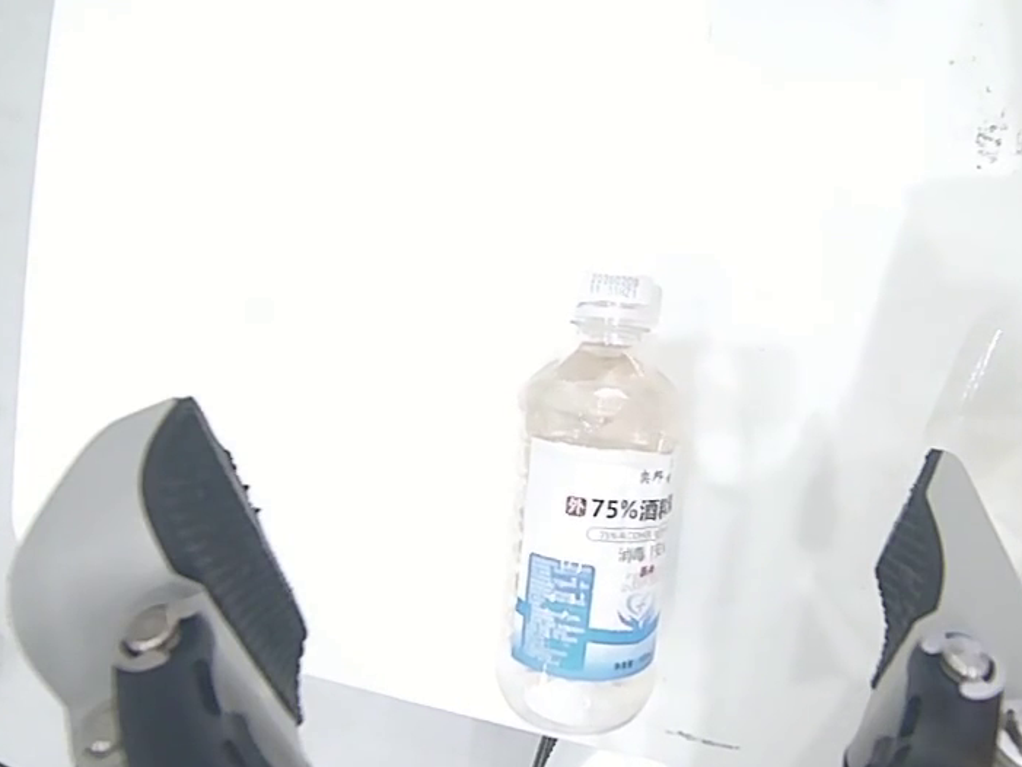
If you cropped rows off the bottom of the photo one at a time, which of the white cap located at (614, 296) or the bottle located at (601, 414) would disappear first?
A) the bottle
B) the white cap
A
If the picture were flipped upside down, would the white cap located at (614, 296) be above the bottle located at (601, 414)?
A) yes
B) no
B
